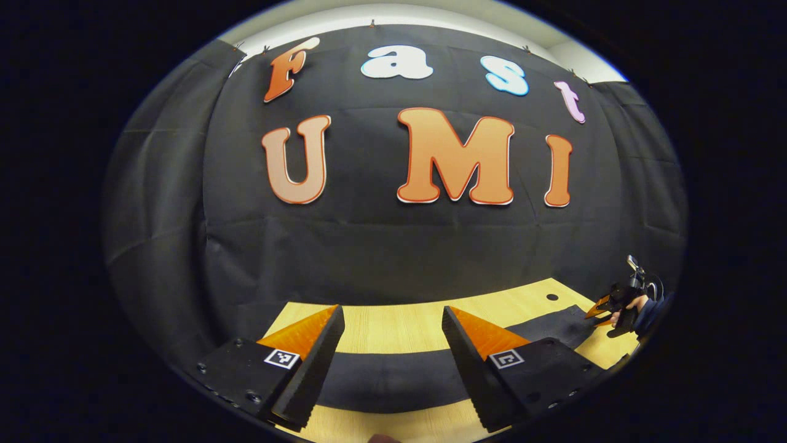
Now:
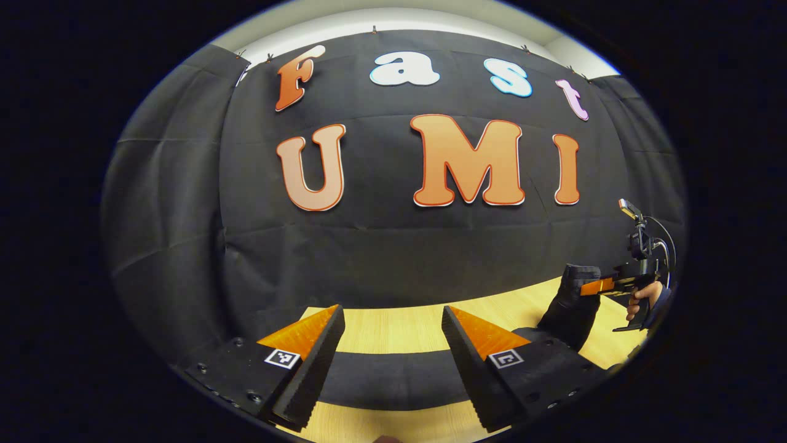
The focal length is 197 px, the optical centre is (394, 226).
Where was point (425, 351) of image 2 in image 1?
[405, 352]
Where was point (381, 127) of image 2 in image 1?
[368, 119]
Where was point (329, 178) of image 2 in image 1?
[311, 170]
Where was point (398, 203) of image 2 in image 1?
[381, 198]
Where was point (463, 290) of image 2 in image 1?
[447, 290]
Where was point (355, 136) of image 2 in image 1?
[340, 128]
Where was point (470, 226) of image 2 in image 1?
[455, 225]
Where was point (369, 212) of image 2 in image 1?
[351, 207]
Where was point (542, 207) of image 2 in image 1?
[531, 208]
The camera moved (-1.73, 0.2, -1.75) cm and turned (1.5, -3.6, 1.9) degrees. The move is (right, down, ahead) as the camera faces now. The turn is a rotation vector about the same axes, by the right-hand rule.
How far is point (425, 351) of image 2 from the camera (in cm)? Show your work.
Same point in image 1: (405, 352)
Lens distortion: too large to triangulate
Depth by eye ≈ 42.9 cm
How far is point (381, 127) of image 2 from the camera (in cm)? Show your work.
Same point in image 1: (368, 119)
Lens distortion: too large to triangulate
Depth by eye ≈ 52.8 cm
